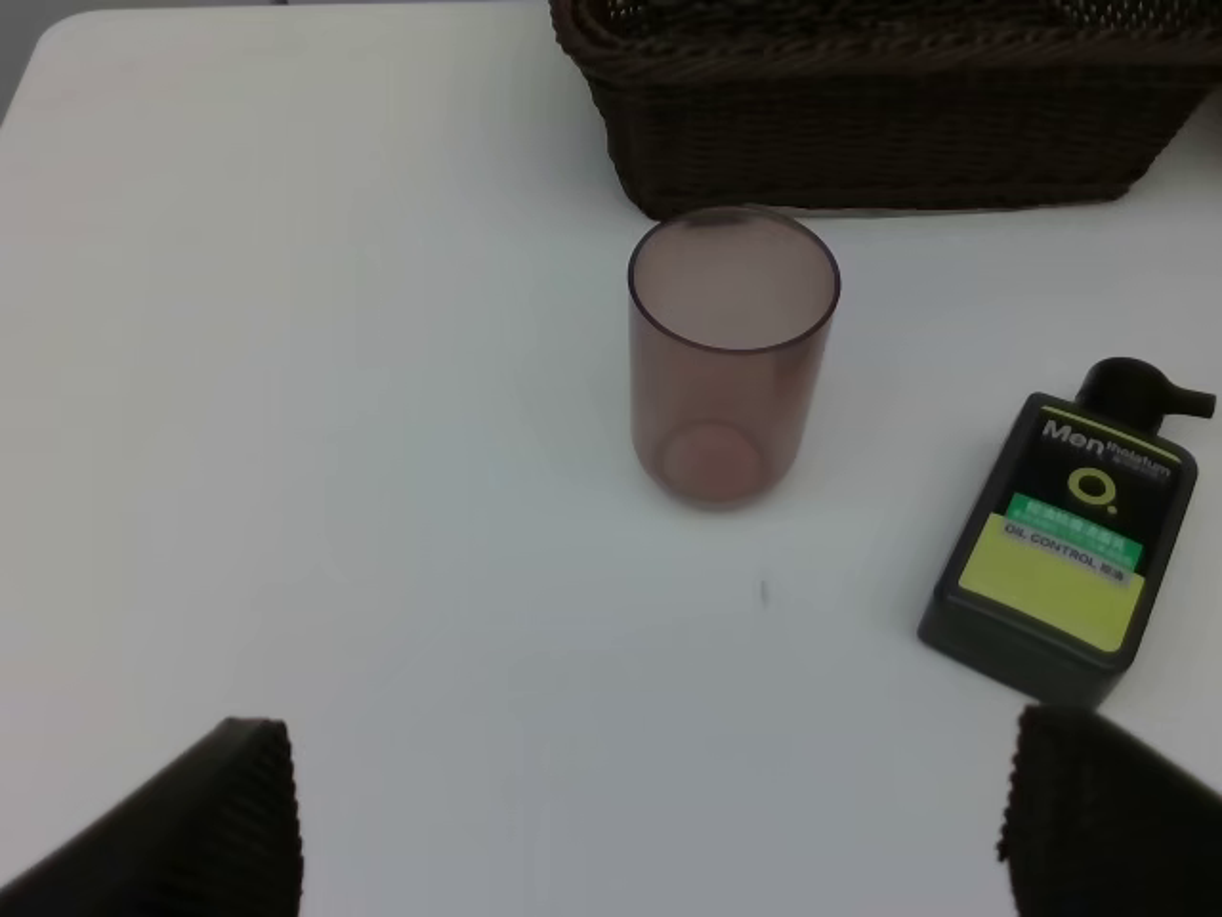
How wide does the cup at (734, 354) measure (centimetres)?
6.4 centimeters

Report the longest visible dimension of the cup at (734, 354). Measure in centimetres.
11.3 centimeters

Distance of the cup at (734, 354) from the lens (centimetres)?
36.5 centimeters

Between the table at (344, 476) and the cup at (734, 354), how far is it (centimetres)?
17.9 centimeters

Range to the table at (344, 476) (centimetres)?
46.2 centimeters

